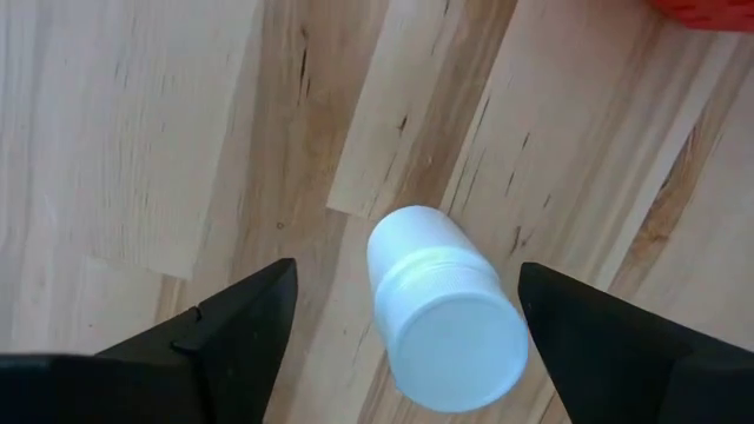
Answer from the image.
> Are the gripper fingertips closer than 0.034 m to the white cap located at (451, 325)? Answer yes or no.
yes
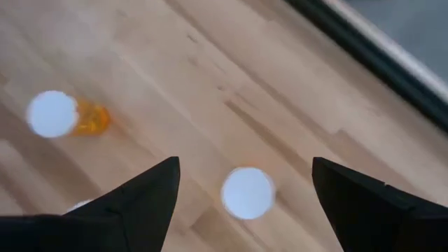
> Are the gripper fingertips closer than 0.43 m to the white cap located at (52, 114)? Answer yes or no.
yes
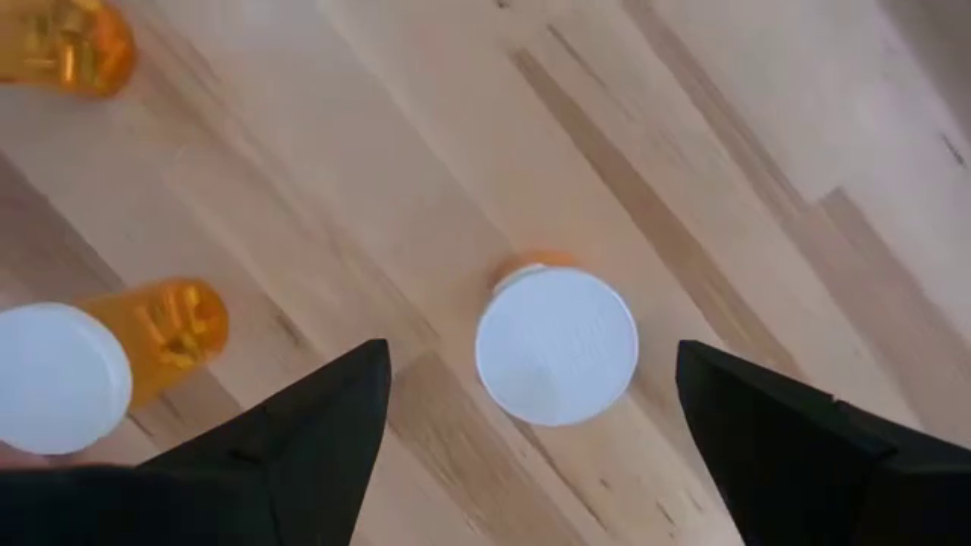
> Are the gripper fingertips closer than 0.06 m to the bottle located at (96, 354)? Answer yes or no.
no
